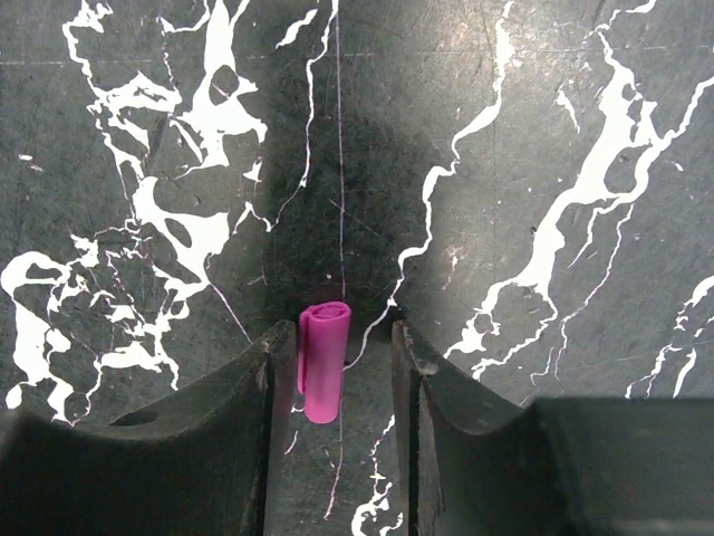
From the camera's viewpoint, is pixel <364, 35> closer in than pixel <250, 481>? Answer in JSON.
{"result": false}
From the camera's viewpoint, is pixel <41, 223> closer in than pixel <515, 46>? Answer in JSON.
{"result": false}
From the camera's viewpoint, is pixel <51, 298> closer in than pixel <608, 402>? Answer in JSON.
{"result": false}
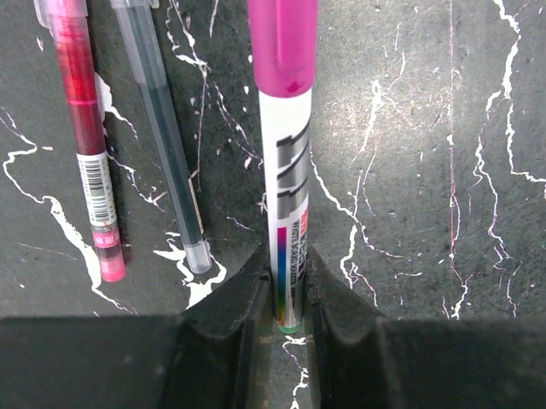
From the camera's viewpoint, is pixel <348, 155> closer in than pixel <422, 316>? Answer in JSON.
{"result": true}
From the camera's viewpoint, is pixel <452, 73> closer in than pixel <491, 222>? Answer in JSON.
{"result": true}
From the camera's viewpoint, is pixel <186, 53> closer in than pixel <66, 248>? Answer in JSON.
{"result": true}
